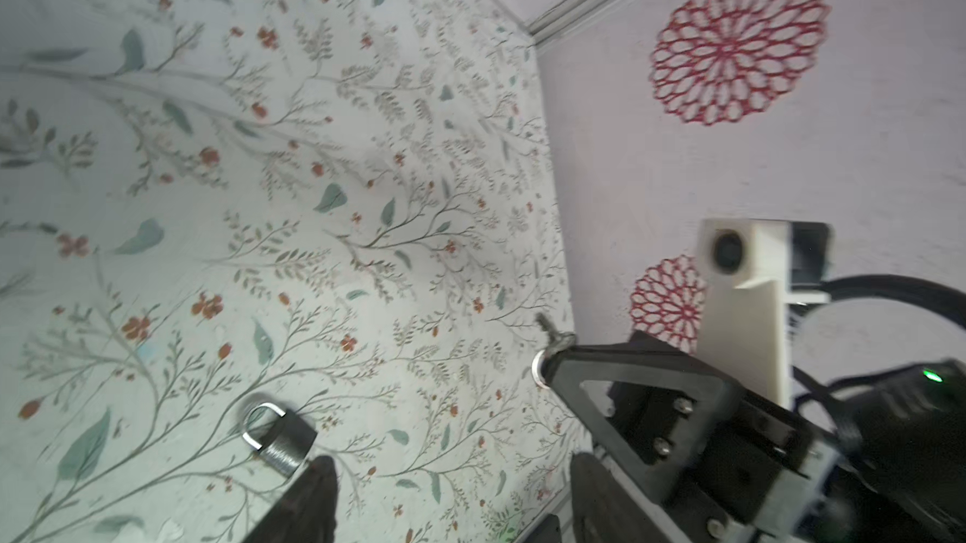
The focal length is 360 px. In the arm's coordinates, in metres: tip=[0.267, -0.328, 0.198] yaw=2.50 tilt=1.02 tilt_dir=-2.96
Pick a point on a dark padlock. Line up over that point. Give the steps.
Dark padlock: pixel (283, 446)
Where the gripper would land: (210, 403)
Offset right in the picture ~ 0.042 m
Offset up in the picture ~ -0.029 m
Picture right, in the arm's axes = (cos(yaw), sin(yaw)) = (cos(2.50), sin(2.50)) = (-0.801, 0.598)
Picture up, in the arm's axes = (-sin(yaw), cos(yaw)) = (-0.598, -0.801)
Move = offset right * picture right + offset up * picture up = 0.042 * (-0.801, 0.598) + (-0.029) * (-0.598, -0.801) = (-0.016, 0.048) m
Target = tip + move = (0.267, -0.328) + (-0.016, 0.048) = (0.251, -0.280) m
Distance to move = sqrt((-0.016)**2 + 0.048**2) = 0.051 m
Lined up to begin with (within 0.02 m)? 0.051 >= 0.02, so no
